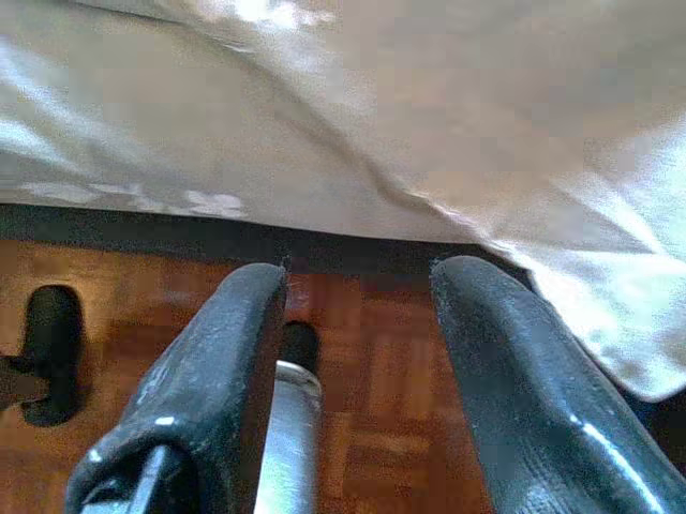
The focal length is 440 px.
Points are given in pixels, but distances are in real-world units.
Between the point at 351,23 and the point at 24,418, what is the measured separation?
30.08 inches

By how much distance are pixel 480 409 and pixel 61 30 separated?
0.257 m

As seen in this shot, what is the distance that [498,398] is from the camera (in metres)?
0.067

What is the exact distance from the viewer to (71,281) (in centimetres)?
67.7

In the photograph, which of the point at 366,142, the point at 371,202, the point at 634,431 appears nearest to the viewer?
the point at 634,431

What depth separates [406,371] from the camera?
2.322ft

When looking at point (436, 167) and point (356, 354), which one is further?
point (356, 354)

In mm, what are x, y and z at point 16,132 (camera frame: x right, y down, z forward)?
(-192, -73, 254)

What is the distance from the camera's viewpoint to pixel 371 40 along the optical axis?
0.148 meters

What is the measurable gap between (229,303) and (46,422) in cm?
75.1

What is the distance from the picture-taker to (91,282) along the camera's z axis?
682 mm

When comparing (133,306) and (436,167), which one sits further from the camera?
(133,306)

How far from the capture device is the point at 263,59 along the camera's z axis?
0.545 ft

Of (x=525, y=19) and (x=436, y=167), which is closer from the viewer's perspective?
(x=525, y=19)

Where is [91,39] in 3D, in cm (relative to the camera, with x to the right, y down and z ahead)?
(-12.5, -10.9, 21.4)

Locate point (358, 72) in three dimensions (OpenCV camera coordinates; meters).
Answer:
(0.007, -0.068, 0.158)

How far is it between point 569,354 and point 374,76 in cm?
12.7

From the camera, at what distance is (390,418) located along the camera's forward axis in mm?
702

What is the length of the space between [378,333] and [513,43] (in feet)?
1.970

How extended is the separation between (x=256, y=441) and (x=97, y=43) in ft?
0.755

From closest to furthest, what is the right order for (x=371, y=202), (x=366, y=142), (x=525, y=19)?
(x=525, y=19), (x=366, y=142), (x=371, y=202)

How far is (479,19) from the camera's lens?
5.24 inches

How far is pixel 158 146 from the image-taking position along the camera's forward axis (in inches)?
10.13
